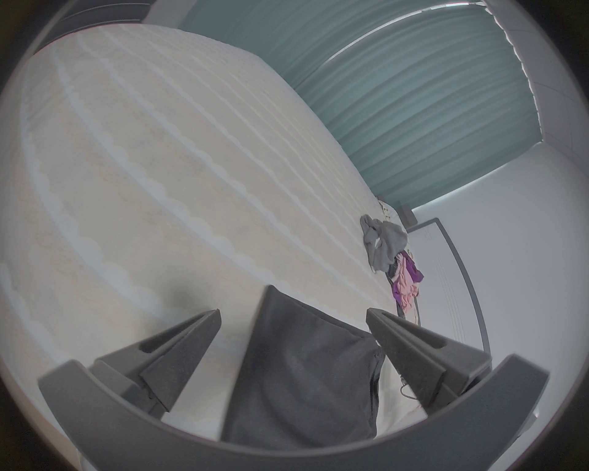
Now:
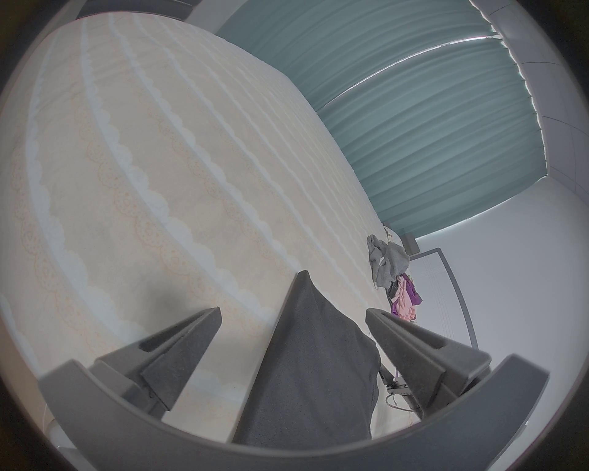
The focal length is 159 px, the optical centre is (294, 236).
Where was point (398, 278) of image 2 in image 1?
[397, 256]
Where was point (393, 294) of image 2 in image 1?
[393, 274]
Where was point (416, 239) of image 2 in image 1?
[413, 210]
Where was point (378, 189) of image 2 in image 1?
[369, 162]
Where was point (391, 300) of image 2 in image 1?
[391, 280]
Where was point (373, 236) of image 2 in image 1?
[366, 216]
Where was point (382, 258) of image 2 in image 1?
[378, 239]
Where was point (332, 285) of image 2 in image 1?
[319, 287]
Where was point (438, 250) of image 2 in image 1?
[436, 220]
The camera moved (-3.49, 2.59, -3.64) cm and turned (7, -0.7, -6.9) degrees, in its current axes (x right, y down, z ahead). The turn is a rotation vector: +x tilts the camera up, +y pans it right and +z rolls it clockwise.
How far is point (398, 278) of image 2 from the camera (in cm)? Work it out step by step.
In image 1: (397, 256)
Lens distortion: too large to triangulate
Depth by eye ~ 61.9 cm
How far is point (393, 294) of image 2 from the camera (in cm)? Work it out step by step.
In image 1: (393, 274)
Lens distortion: too large to triangulate
Depth by eye ~ 58.9 cm
